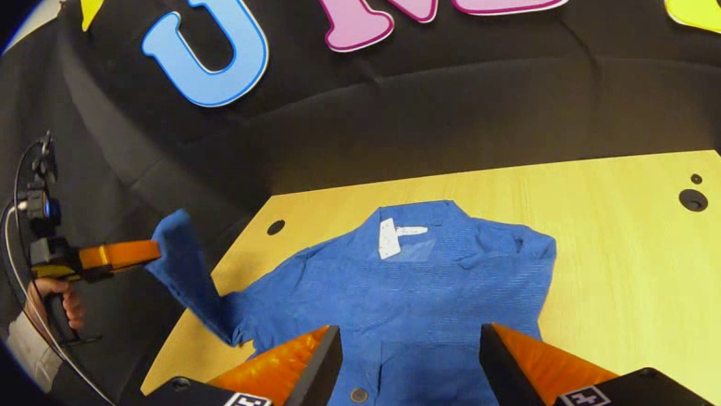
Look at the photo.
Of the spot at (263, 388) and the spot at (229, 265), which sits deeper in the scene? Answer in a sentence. Looking at the spot at (263, 388) and the spot at (229, 265), the one further back is the spot at (229, 265).
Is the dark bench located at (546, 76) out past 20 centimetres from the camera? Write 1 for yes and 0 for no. I don't see any dark bench in this image.
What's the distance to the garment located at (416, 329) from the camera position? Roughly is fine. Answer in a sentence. From where the picture was taken, the garment located at (416, 329) is about 33 centimetres away.
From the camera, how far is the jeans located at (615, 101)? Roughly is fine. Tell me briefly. I can't spot any jeans.
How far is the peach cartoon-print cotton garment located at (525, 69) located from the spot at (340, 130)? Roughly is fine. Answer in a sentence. I can't answer that: there isn't a peach cartoon-print cotton garment in the photo.
